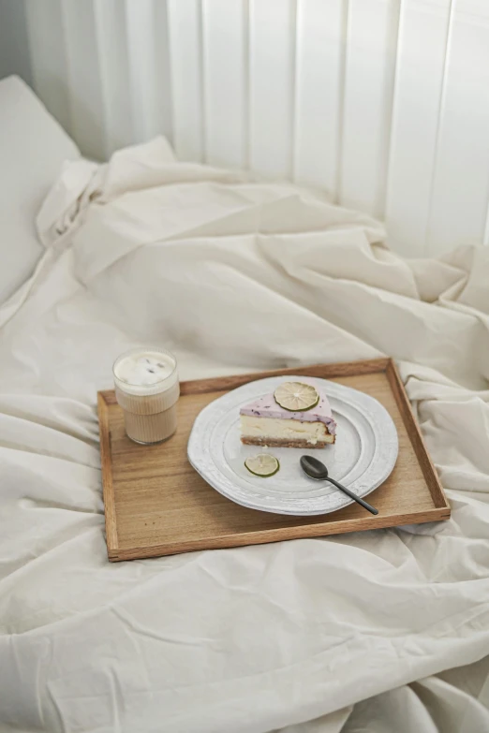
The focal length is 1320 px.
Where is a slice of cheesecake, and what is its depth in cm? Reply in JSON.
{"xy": [288, 419], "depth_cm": 162.4}
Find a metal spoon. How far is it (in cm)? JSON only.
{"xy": [323, 476], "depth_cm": 157.7}
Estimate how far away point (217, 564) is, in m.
1.486
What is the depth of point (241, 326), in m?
1.788
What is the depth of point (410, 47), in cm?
184.9
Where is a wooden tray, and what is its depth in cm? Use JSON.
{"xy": [216, 521], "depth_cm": 155.5}
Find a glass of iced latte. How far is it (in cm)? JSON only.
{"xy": [147, 393], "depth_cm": 161.9}
